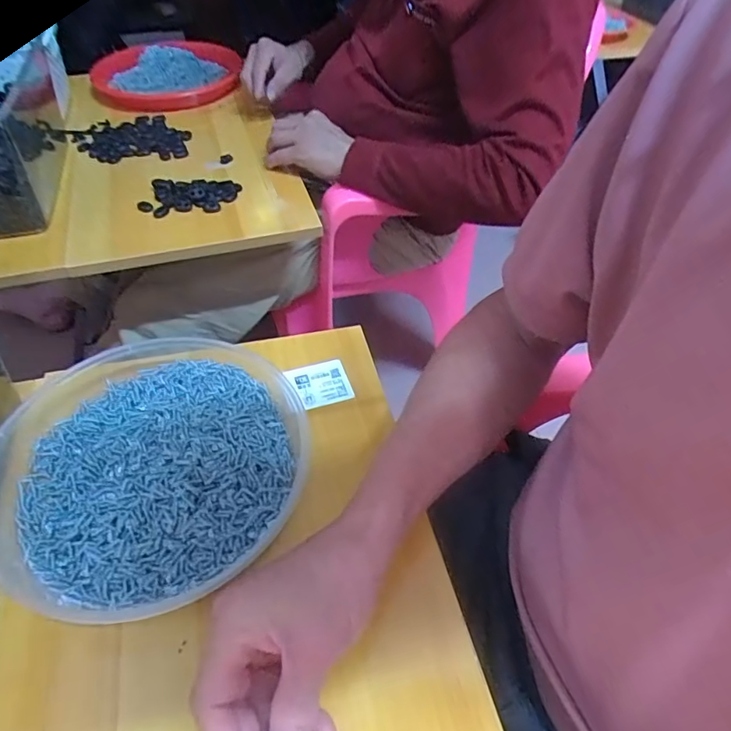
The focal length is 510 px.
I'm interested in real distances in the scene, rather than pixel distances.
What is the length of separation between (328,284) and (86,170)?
37.1 cm

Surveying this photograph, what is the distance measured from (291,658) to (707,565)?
197mm

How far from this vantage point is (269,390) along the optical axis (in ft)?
1.441

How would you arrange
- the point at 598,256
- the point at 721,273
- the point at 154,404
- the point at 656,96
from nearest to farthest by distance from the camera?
the point at 721,273 → the point at 656,96 → the point at 598,256 → the point at 154,404

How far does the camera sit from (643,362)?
0.235m

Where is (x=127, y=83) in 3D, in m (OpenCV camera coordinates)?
(-0.405, -0.479, 0.875)

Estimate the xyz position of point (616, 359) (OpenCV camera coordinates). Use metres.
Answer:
(0.123, -0.003, 0.252)

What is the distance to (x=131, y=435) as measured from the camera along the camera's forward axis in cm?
40.5

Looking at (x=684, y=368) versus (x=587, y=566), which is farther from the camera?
(x=587, y=566)

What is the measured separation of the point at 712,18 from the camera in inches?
8.29

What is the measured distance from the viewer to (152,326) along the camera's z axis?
75.6 centimetres

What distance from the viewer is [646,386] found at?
23.5cm

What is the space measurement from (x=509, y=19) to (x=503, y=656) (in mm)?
648

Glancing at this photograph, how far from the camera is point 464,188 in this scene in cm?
62.6

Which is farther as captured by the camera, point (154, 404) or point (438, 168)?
point (438, 168)

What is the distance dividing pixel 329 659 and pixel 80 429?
0.918ft

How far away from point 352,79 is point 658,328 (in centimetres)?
66.6

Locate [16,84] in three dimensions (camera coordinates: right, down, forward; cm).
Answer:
(-46.6, -37.6, 68.9)

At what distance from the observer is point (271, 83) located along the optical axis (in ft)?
2.638

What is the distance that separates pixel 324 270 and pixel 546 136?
1.157ft

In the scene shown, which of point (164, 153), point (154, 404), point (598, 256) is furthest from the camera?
point (164, 153)

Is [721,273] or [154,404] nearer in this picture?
[721,273]

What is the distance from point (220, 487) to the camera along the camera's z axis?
374 mm
